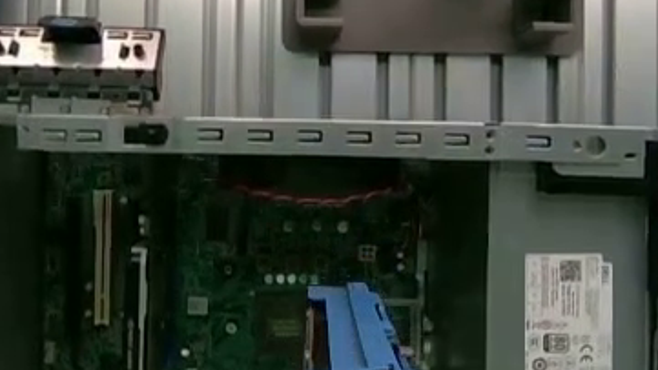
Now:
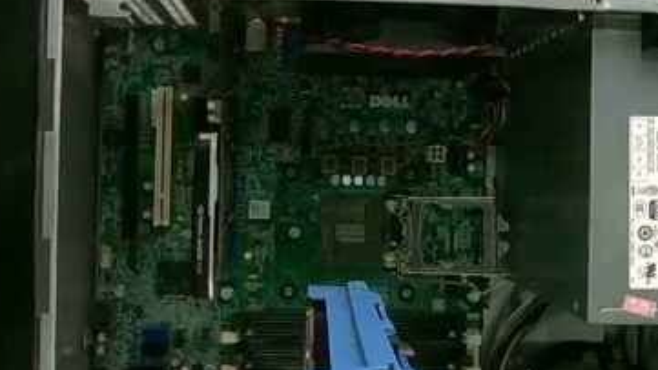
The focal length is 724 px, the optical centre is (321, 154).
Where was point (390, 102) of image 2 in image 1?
[322, 203]
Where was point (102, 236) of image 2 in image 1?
[47, 332]
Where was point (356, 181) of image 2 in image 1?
[289, 279]
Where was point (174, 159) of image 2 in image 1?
[113, 260]
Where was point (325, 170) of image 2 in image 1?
[260, 268]
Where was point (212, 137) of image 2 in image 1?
[142, 252]
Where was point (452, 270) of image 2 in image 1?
hidden
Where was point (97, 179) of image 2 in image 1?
[41, 278]
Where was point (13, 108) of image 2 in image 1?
out of view
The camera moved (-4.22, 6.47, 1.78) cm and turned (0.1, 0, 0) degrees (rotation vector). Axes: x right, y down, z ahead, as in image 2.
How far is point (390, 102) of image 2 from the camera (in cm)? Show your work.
Match in image 1: (322, 203)
Lens distortion: small
Without the rotation = (322, 203) rotated by (-0.1, 0, 0) degrees = (322, 204)
Parallax in y = 204 − 102 = 102 px
Pixels from centre = 204 − 154 = 50 px
Depth = (focal length × move down − pixels from centre × move ahead) ÷ parallax = (724 × 6.47 − 50 × 1.78) ÷ 102 = (4684.28 − 89) ÷ 102 = 4595.28 ÷ 102 = 45.1 cm
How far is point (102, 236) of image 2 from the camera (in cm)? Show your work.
Match in image 1: (47, 332)
Lens distortion: small
Without the rotation = (47, 332) rotated by (-0.1, 0, 0) degrees = (47, 333)
Parallax in y = 333 − 236 = 97 px
Pixels from centre = 333 − 154 = 179 px
Depth = (focal length × move down − pixels from centre × move ahead) ÷ parallax = (724 × 6.47 − 179 × 1.78) ÷ 97 = (4684.28 − 318.62) ÷ 97 = 4365.66 ÷ 97 = 45.0 cm
